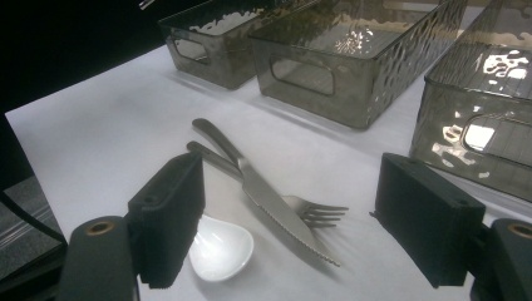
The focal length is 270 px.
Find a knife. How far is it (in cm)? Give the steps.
Location: (266, 198)
Endpoints: (254, 203), (271, 188)
Apparent span = √((271 − 254)² + (203 − 188)²) = 23 px
Actual span ≈ 1.9 cm
Distance = focal length × actual span / apparent span = 270 × 1.9 / 23 = 22.3 cm
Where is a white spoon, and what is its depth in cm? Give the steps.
Location: (220, 251)
Endpoints: (210, 280), (230, 224)
Apparent span = √((230 − 210)² + (280 − 224)²) = 59 px
Actual span ≈ 4.1 cm
Distance = focal length × actual span / apparent span = 270 × 4.1 / 59 = 18.8 cm
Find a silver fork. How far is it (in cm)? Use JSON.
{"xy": [316, 213], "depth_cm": 21.1}
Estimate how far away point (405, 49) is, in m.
0.263
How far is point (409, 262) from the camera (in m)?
0.175
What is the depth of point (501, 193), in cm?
19.9
